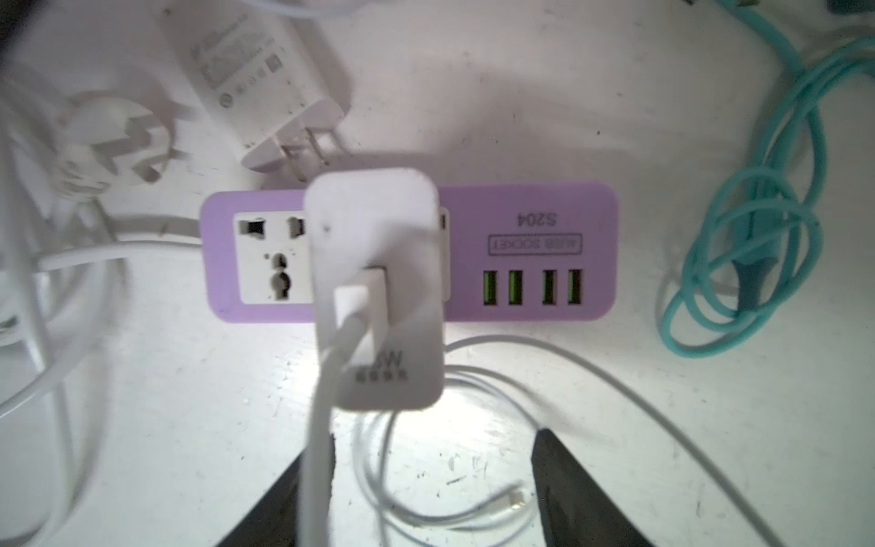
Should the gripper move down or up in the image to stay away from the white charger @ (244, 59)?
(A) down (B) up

(A) down

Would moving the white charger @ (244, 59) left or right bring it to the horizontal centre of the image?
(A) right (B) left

(A) right

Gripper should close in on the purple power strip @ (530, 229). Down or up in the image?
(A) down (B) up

(B) up

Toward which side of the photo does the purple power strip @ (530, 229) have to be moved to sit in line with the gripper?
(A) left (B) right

(A) left

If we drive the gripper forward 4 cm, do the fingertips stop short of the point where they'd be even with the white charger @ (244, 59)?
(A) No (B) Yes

(B) Yes

